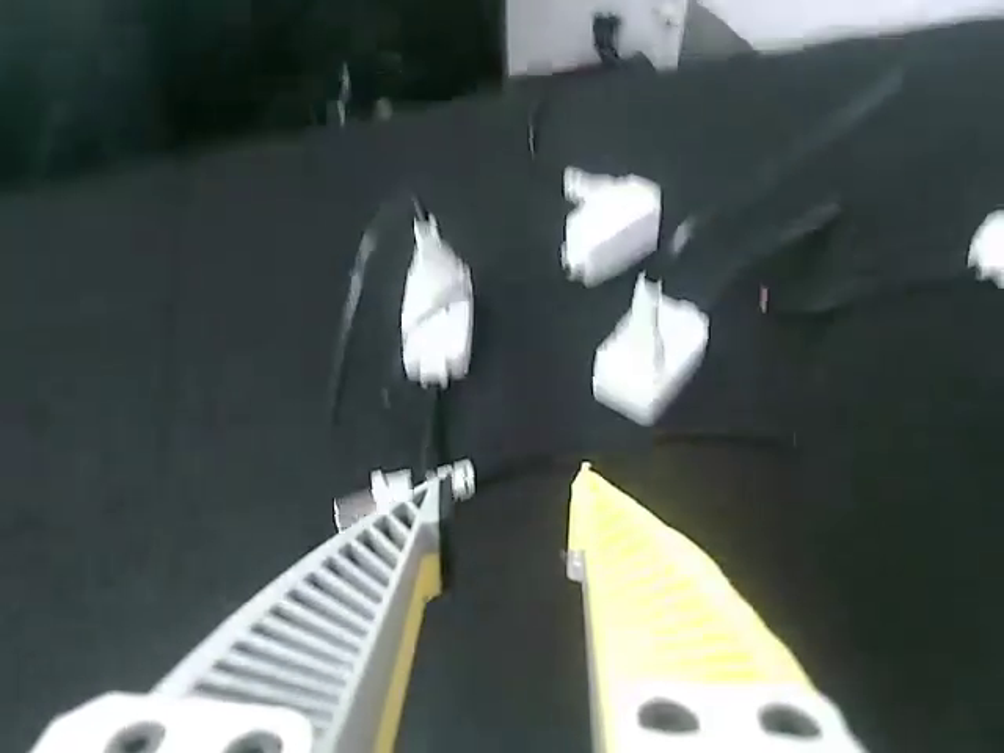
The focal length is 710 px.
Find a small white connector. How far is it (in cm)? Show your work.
Position in the image: (612, 231)
Opposite edges: (608, 277), (613, 177)
Span in pixels = √((613 − 608)² + (277 − 177)²) = 100 px
Actual span ≈ 4.8 cm
Distance = focal length × actual span ÷ span in pixels = 710 × 4.8 ÷ 100 = 34.1 cm
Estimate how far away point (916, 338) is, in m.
0.30
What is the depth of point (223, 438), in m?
0.29
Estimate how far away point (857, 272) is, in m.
0.33
